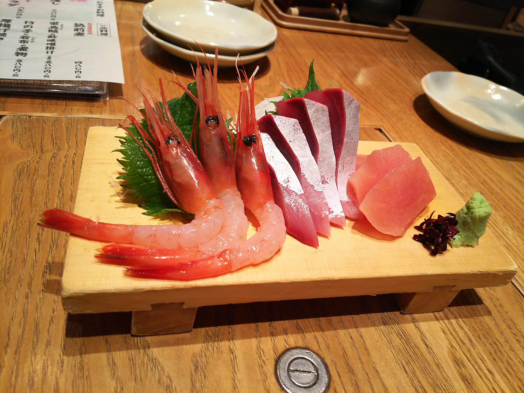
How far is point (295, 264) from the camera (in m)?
0.233
